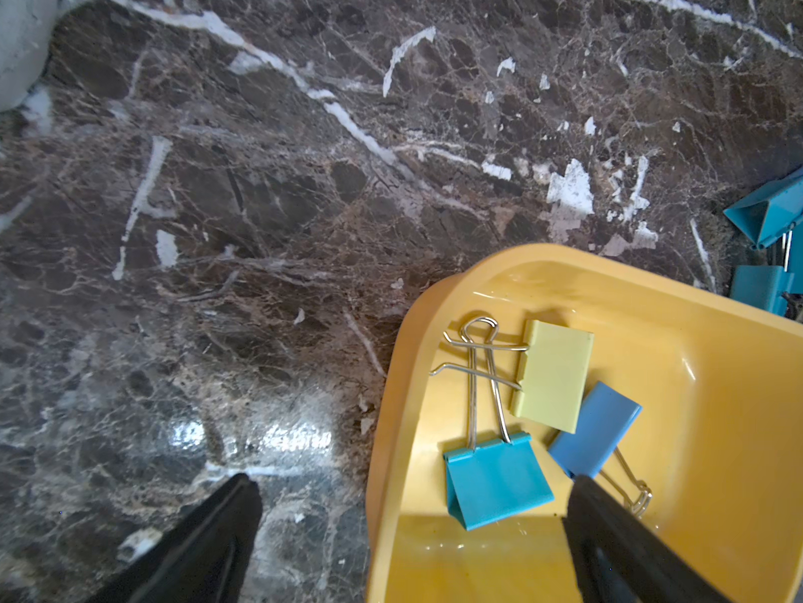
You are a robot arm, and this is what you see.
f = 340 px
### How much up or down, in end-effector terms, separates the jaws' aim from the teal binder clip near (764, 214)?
Up by 35 mm.

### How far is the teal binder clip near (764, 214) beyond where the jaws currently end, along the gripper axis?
Approx. 157 mm.

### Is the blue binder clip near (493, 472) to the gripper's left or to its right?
Right.

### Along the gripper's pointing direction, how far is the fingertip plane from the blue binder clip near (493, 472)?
Approx. 55 mm.

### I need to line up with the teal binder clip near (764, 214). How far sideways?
Right by 229 mm.

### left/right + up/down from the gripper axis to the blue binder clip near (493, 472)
Right by 41 mm, down by 65 mm.

